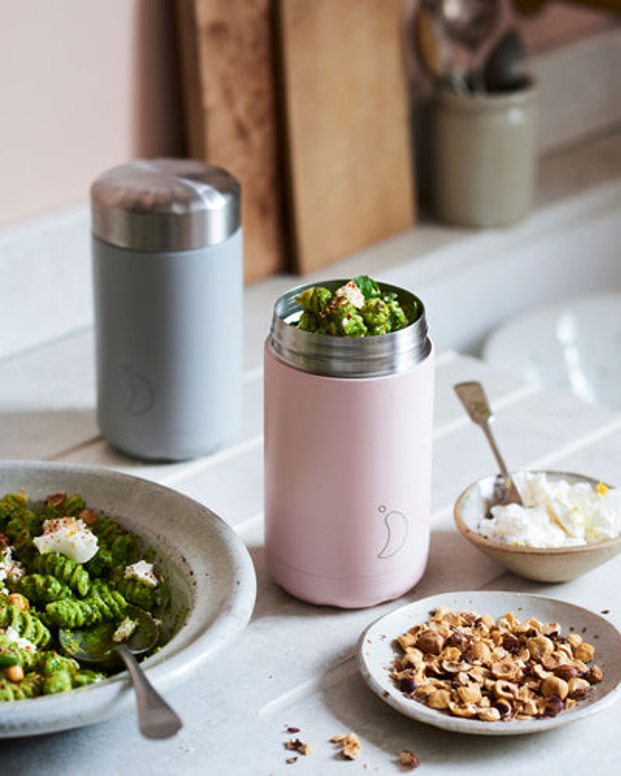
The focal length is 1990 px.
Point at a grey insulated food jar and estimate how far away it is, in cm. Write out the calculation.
Pixel: (168, 308)
Edge pixels: (165, 159), (171, 457)
Span in pixels = √((171 − 165)² + (457 − 159)²) = 298 px
Physical span ≈ 18.1 cm
Distance = focal length × physical span / span in pixels = 1990 × 18.1 / 298 = 120.9 cm
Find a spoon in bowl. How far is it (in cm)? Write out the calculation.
Pixel: (126, 652)
Edge pixels: (97, 626), (176, 731)
Span in pixels = √((176 − 97)² + (731 − 626)²) = 131 px
Physical span ≈ 6.8 cm
Distance = focal length × physical span / span in pixels = 1990 × 6.8 / 131 = 103.3 cm
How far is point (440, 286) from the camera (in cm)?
163.0
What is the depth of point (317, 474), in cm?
106.6
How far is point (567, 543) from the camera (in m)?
1.11
